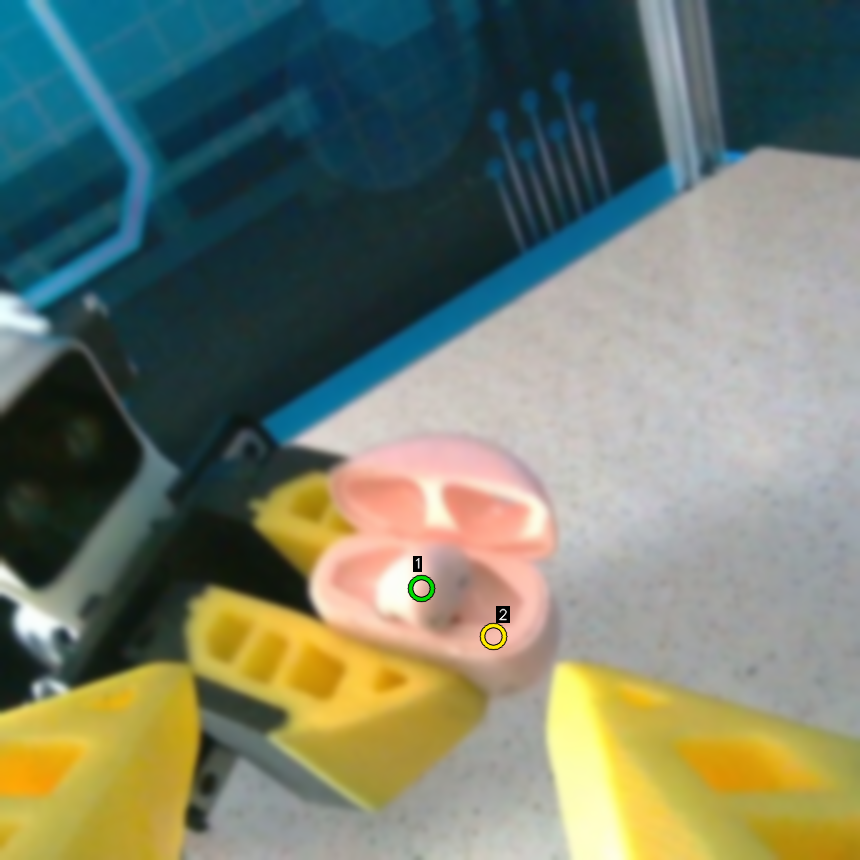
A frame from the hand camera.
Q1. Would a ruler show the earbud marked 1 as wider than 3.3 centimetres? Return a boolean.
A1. False

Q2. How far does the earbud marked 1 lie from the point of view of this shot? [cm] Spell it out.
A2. Twelve centimetres.

